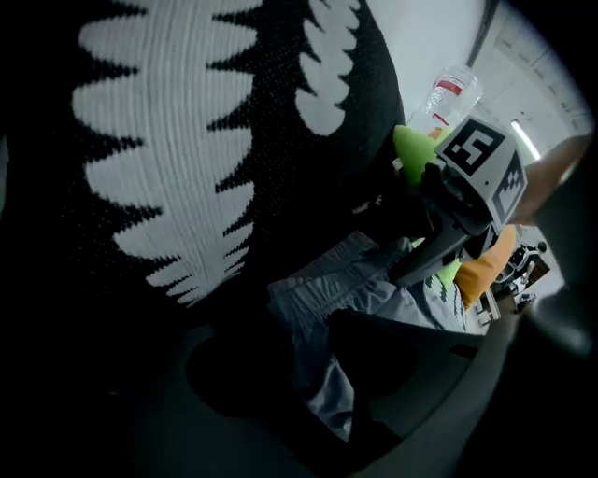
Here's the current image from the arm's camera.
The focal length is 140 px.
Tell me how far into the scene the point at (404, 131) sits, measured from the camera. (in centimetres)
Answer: 19.6 cm
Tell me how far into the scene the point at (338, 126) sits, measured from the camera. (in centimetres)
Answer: 7.4 cm
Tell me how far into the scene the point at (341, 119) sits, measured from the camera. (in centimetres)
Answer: 7.2 cm
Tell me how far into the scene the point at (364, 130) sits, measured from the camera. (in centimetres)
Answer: 10.6 cm
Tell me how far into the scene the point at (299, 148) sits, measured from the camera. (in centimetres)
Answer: 6.3 cm
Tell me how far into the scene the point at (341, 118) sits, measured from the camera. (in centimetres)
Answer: 7.1 cm
